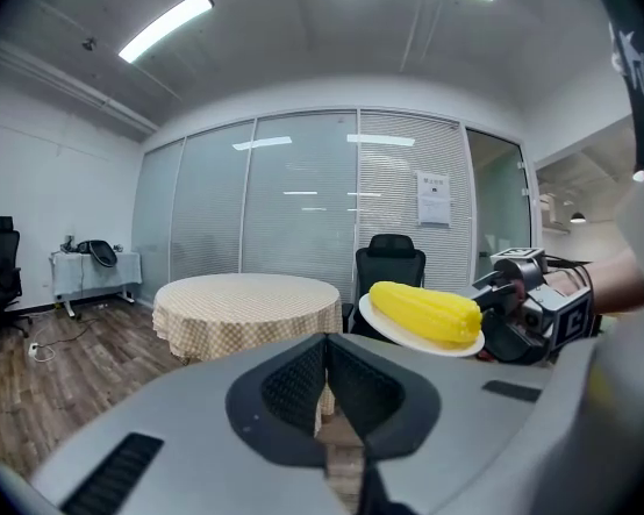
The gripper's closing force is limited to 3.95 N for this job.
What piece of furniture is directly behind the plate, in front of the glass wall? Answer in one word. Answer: Chair
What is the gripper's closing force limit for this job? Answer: The gripper's closing force is limited to 3.95 N.
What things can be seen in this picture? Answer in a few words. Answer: Tables, office chairs, corn, a plate, grippers, glass partition
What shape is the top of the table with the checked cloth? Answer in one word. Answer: Round
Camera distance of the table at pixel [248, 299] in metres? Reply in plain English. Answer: Around 0.73 meters.
